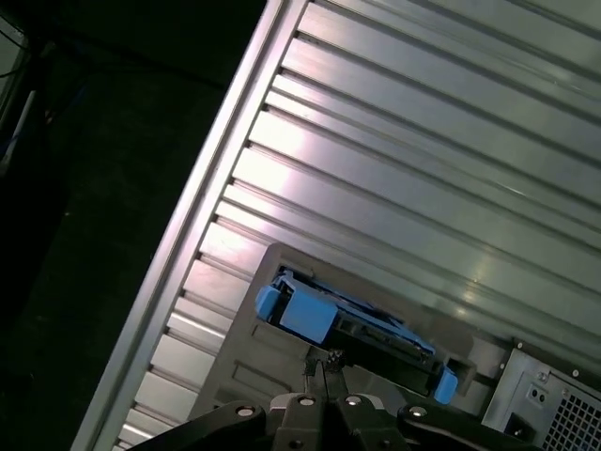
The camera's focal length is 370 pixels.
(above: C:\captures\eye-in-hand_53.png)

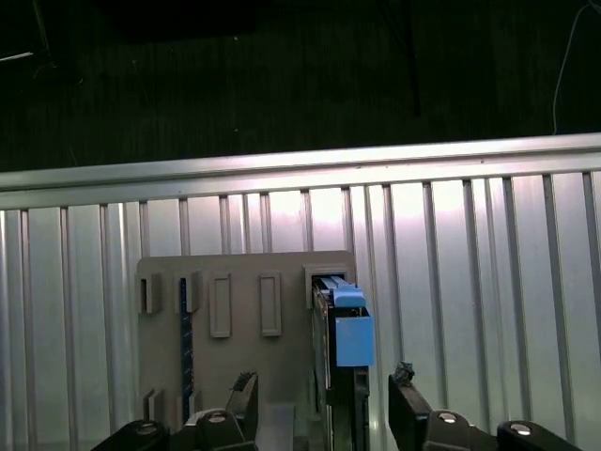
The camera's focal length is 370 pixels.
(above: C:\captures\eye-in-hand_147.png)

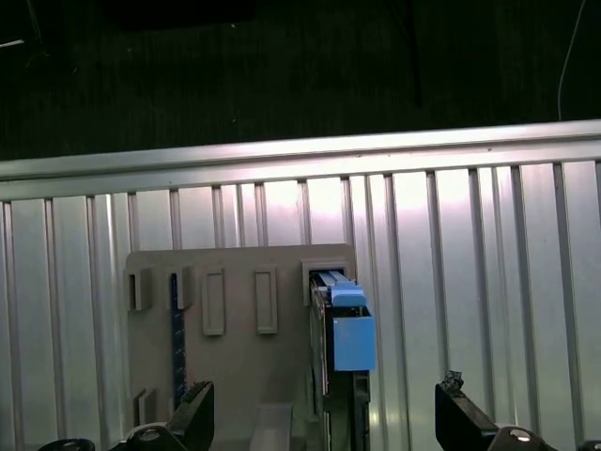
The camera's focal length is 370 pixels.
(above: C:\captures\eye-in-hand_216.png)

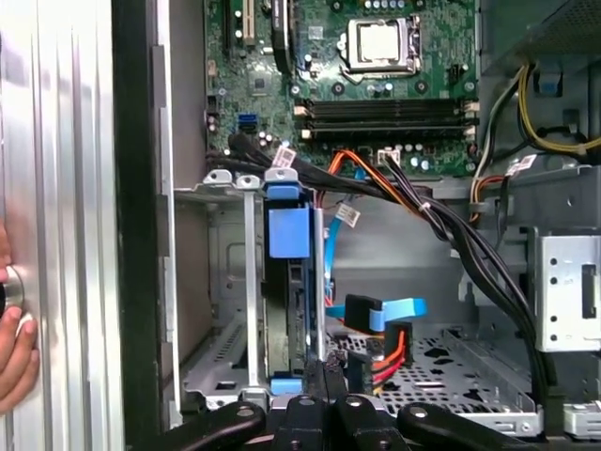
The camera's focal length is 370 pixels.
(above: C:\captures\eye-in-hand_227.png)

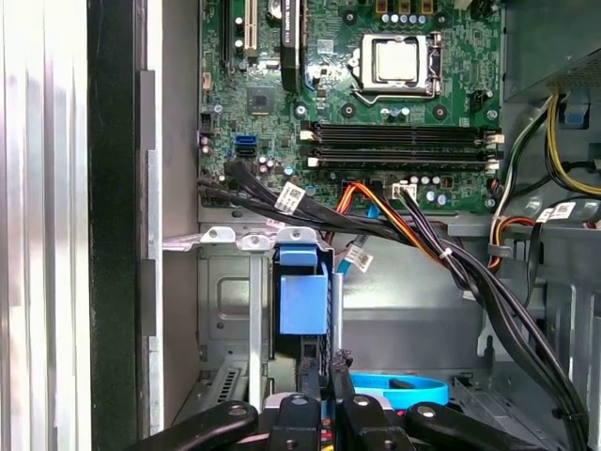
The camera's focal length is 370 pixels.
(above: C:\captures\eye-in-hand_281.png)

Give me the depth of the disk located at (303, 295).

Approximately 165 millimeters.

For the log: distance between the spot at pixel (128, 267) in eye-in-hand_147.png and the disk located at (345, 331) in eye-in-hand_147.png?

Looks like 248 millimeters.

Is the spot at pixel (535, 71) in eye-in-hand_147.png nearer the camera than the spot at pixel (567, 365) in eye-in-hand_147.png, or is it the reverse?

The spot at pixel (567, 365) in eye-in-hand_147.png is nearer the lens.

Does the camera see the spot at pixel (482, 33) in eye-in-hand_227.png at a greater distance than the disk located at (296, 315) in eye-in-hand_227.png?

Yep

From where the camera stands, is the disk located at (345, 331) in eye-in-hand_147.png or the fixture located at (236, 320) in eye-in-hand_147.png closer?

The disk sits closer.

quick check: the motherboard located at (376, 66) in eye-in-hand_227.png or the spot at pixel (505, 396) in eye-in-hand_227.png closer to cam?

It looks like the spot at pixel (505, 396) in eye-in-hand_227.png is nearer.

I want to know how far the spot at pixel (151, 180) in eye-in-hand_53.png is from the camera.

Maybe 1177 millimeters.

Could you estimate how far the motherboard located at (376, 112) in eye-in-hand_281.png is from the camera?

I'd say 301 millimeters.

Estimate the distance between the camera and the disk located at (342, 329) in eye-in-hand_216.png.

Somewhere near 183 millimeters.

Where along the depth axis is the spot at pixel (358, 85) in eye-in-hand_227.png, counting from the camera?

Maybe 335 millimeters.

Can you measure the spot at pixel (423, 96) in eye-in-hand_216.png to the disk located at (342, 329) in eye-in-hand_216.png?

roughly 1145 millimeters

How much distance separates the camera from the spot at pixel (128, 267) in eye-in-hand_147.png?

358 millimeters, roughly.

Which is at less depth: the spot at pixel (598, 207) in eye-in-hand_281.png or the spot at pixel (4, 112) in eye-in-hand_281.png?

The nearer one is the spot at pixel (598, 207) in eye-in-hand_281.png.

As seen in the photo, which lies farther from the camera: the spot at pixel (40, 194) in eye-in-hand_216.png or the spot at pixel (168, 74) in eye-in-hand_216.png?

Farther: the spot at pixel (168, 74) in eye-in-hand_216.png

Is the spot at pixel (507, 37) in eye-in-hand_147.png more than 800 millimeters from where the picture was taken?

Yep

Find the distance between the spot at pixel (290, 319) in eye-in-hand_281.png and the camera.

About 164 millimeters from the camera.

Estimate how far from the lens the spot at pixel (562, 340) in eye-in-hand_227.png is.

Approximately 192 millimeters.

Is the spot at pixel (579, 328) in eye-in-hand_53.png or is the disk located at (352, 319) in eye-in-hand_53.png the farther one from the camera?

The spot at pixel (579, 328) in eye-in-hand_53.png is further away.

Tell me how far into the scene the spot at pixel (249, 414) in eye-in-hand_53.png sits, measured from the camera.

It's about 104 millimeters away.

